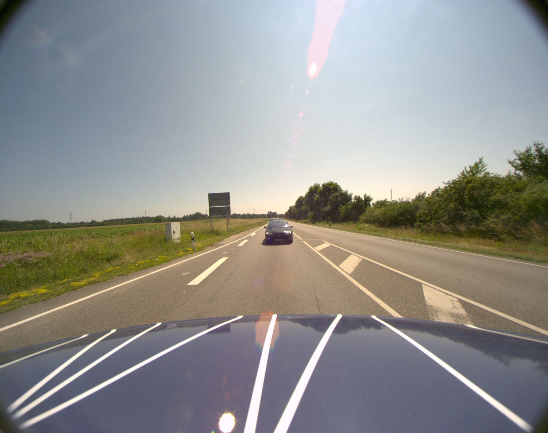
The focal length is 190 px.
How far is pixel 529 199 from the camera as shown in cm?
1046

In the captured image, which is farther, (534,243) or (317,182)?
(317,182)

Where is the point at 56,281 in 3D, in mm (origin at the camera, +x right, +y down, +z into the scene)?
(-6560, 1889, 5765)

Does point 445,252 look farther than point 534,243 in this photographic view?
No

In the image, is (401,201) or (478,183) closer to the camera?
(478,183)

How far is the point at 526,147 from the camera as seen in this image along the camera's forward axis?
1379cm

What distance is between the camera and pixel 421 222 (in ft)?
56.3

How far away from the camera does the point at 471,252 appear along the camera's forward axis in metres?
7.79

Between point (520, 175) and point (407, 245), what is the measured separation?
12.1 meters

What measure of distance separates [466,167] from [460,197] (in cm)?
1010

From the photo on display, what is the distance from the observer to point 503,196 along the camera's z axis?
469 inches

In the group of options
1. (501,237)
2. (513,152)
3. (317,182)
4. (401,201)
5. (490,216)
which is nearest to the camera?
(501,237)

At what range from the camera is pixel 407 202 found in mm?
19395

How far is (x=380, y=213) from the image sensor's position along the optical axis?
20892 millimetres

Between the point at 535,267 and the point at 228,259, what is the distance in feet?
32.7

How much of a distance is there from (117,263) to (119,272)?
1.33 meters

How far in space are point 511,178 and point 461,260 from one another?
40.2 feet

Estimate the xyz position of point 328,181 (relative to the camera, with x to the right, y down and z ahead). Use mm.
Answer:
(13506, -9517, 49125)

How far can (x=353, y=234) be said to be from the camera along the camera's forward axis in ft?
56.5

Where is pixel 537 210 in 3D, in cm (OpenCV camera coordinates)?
(1322, -40, 968)

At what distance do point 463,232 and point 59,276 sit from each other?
17.7 metres

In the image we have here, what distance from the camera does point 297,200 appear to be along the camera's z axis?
7896 cm

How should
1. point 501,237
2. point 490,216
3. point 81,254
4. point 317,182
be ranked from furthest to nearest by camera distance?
point 317,182, point 490,216, point 501,237, point 81,254
